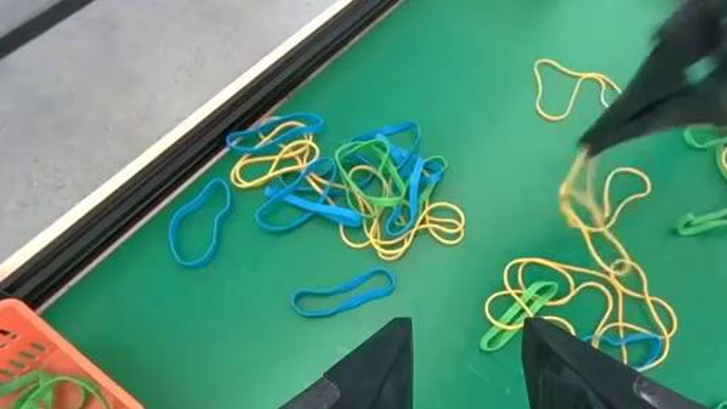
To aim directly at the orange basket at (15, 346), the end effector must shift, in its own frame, down.
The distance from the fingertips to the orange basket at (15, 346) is 31.0 cm.
